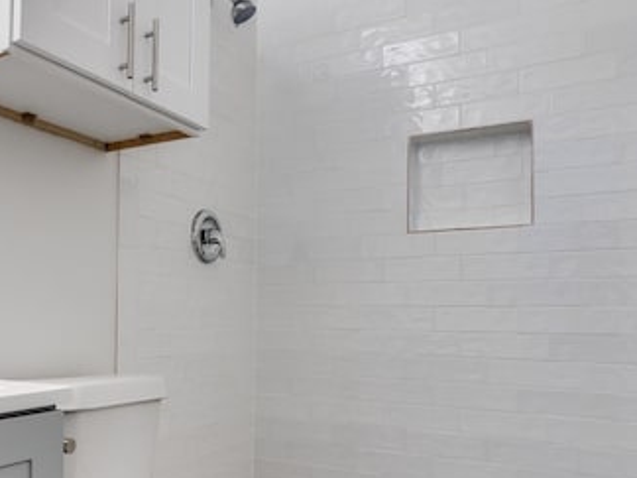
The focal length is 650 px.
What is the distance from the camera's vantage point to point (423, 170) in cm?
257

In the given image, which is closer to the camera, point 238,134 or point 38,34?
point 38,34

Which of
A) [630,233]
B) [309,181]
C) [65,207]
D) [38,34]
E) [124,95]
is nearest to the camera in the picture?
[38,34]

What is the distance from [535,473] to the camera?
224 centimetres

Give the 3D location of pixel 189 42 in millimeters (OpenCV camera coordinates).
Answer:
(-328, -490, 1653)

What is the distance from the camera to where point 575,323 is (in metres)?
2.25

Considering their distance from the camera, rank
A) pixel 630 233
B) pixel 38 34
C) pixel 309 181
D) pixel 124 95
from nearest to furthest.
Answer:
1. pixel 38 34
2. pixel 124 95
3. pixel 630 233
4. pixel 309 181

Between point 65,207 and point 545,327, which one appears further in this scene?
point 545,327

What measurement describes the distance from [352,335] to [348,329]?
3 centimetres

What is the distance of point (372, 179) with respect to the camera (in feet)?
8.37

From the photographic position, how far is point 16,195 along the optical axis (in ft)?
5.07

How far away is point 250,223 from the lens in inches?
104

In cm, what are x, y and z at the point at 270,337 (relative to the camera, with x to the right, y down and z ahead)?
(-20, 40, 262)

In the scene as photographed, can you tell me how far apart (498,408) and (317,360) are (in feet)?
2.17

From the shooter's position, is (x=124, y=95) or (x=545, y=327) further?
(x=545, y=327)

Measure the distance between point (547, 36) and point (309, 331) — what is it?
1288 mm

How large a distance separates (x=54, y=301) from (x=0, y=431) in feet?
2.57

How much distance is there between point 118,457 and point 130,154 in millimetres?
963

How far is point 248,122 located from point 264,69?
0.25 m

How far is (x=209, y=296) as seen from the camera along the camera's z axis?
91.6 inches

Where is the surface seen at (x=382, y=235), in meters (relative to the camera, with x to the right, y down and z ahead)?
(0.23, -0.01, 2.51)

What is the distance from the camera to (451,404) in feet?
7.75

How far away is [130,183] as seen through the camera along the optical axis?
1.96 meters
